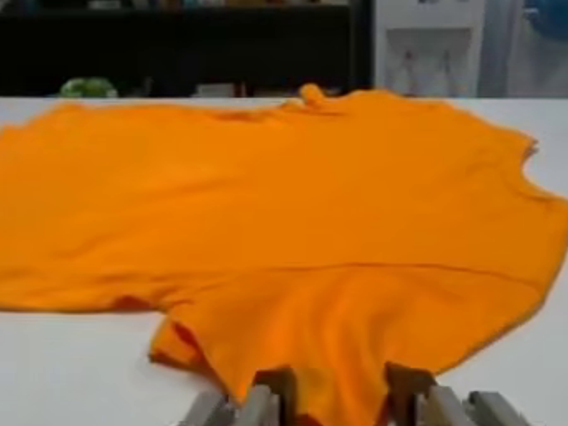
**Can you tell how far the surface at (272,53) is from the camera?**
199.6 centimeters

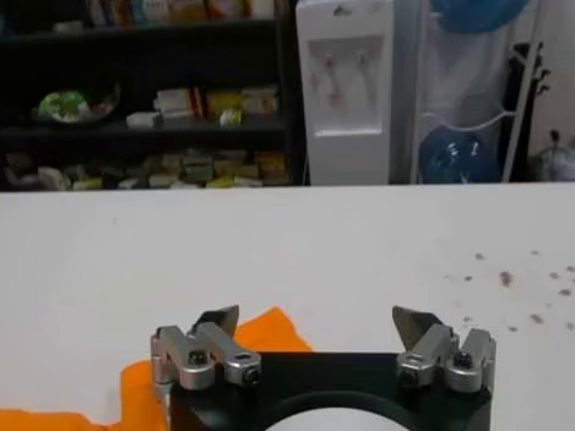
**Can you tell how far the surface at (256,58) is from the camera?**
166.5 centimeters

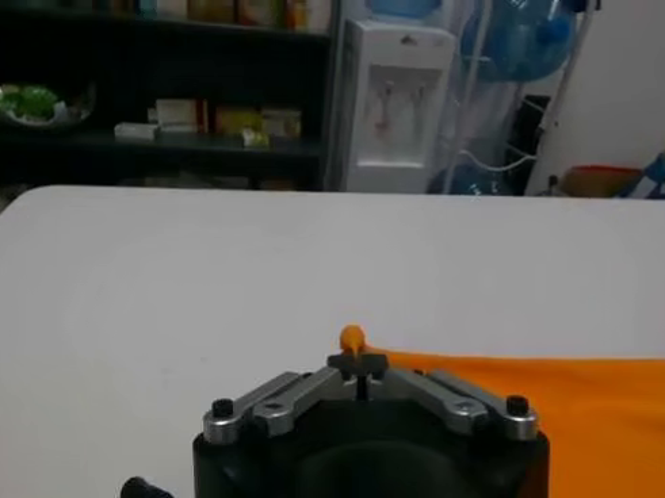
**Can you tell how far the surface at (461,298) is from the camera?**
36.2 centimeters

